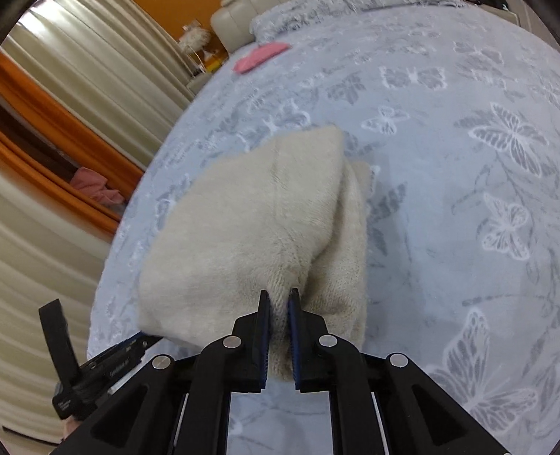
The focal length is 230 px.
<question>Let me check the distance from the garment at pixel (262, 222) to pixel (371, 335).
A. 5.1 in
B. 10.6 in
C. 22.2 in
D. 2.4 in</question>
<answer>A</answer>
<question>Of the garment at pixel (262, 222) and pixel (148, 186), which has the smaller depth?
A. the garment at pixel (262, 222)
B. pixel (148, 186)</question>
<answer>A</answer>
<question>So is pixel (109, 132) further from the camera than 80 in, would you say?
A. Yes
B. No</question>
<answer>B</answer>
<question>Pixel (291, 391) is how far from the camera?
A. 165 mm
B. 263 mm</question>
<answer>A</answer>
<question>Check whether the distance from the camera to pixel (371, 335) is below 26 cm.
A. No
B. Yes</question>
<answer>B</answer>
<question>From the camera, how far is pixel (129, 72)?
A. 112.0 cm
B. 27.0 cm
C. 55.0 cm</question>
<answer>A</answer>
